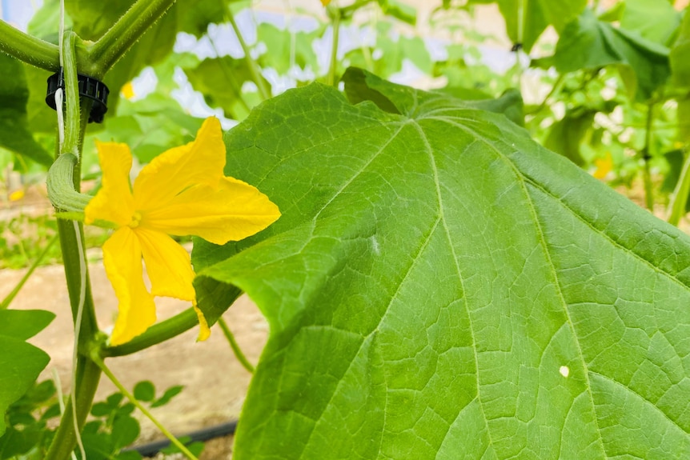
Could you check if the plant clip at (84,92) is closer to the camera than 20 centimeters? No
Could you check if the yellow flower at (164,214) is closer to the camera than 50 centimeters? Yes
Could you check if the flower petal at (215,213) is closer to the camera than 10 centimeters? No
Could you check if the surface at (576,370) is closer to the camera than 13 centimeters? No
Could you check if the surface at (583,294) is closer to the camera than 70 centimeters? Yes
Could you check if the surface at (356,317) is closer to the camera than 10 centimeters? No
